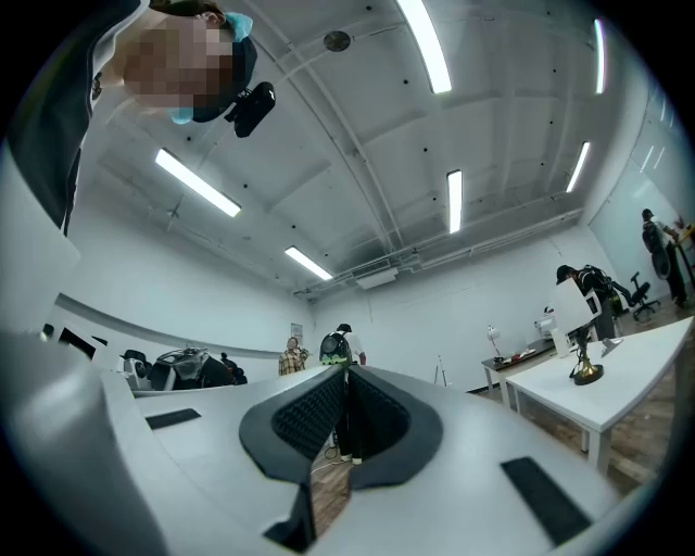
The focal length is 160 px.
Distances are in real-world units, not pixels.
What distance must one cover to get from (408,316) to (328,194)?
301.5cm

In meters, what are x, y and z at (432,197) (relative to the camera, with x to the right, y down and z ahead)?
(1.654, -1.657, 2.768)

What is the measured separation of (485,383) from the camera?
2.326 m

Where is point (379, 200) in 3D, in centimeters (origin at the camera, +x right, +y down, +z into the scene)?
(56.7, -146.2, 271.6)

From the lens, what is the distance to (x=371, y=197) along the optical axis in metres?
2.644

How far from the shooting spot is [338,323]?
4327 mm

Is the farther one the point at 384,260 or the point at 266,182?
the point at 384,260

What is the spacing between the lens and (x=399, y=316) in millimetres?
3688

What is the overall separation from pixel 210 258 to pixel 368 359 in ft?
12.922

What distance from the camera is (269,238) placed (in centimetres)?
285.5

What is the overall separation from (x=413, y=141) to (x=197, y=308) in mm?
4192

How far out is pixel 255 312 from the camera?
3.064 meters

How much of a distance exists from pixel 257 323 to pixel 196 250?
5.955 feet

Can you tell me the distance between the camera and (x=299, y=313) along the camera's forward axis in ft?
13.797

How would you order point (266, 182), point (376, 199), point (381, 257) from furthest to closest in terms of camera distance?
1. point (381, 257)
2. point (376, 199)
3. point (266, 182)

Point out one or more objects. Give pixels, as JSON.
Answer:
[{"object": "backpack person", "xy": [338, 345]}, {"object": "white worktop", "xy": [620, 380]}]

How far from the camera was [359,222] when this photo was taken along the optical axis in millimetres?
3038

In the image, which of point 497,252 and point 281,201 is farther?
point 497,252
